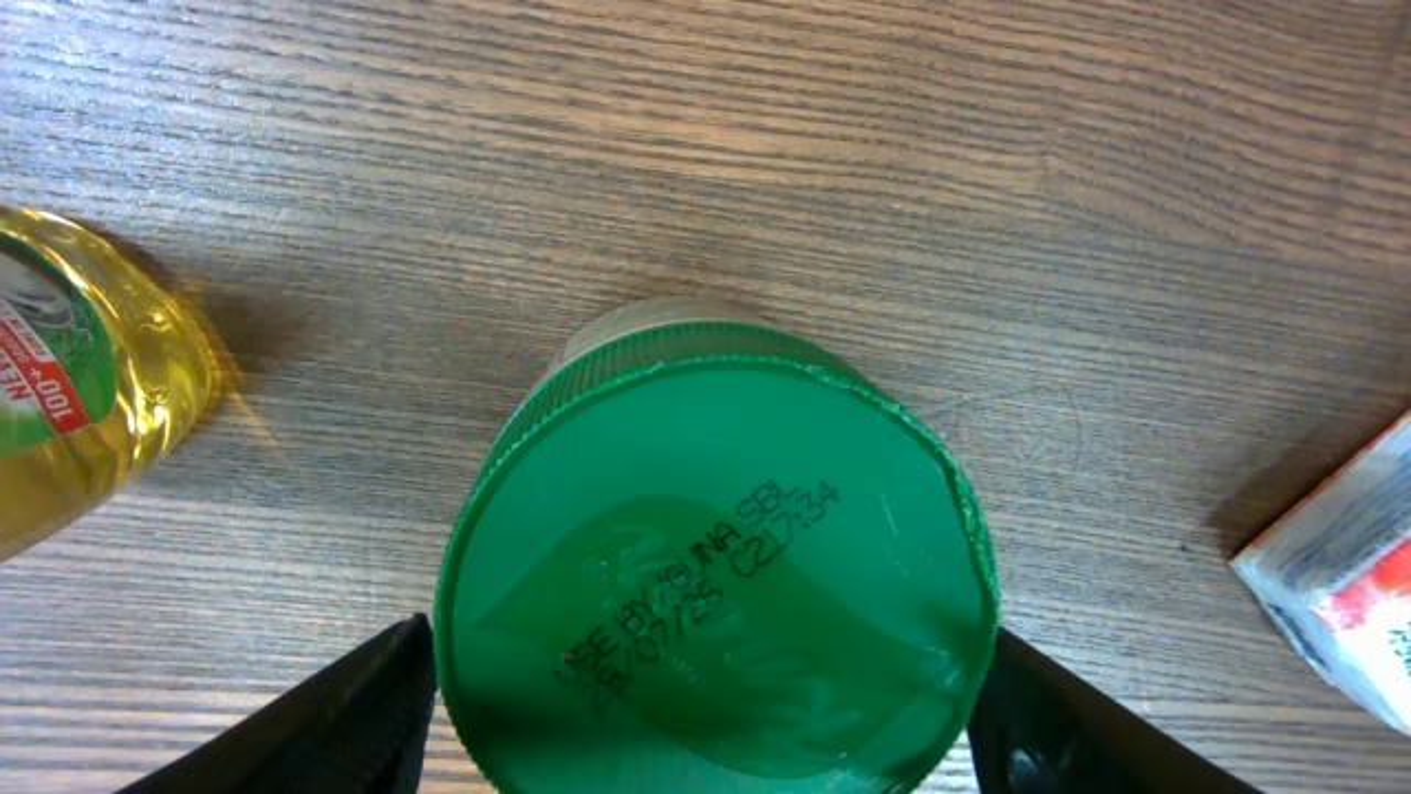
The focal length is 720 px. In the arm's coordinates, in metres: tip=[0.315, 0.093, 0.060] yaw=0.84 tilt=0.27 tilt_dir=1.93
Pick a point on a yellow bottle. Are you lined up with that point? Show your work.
Yellow bottle: at (111, 373)
Going straight down, the gripper lands at: (697, 657)
Error right in the picture ≈ -0.097 m
Error up in the picture ≈ 0.033 m
Picture right, in the arm's axes = (cos(yaw), sin(yaw)) = (cos(0.84), sin(0.84)) = (0.667, 0.745)
Picture up, in the arm's axes = (-sin(yaw), cos(yaw)) = (-0.745, 0.667)
Move = error right × picture right + error up × picture up = -0.097 × (0.667, 0.745) + 0.033 × (-0.745, 0.667) = (-0.089, -0.050) m
Goal = tip + move = (0.315, 0.093) + (-0.089, -0.050) = (0.226, 0.043) m
Length of the move = √((-0.089)² + (-0.050)²) = 0.102 m
Lined up (within 0.02 m)? 0.102 ≥ 0.02, so no
